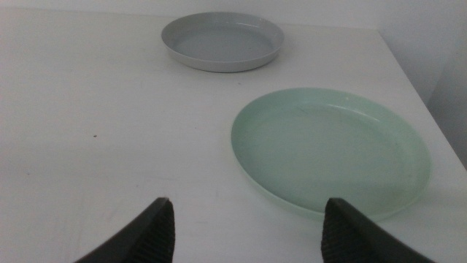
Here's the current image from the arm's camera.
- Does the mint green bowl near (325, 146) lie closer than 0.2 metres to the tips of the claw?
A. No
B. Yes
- A. No
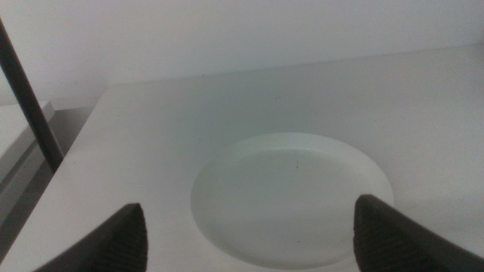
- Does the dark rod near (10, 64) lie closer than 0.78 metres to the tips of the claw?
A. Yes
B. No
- A. Yes
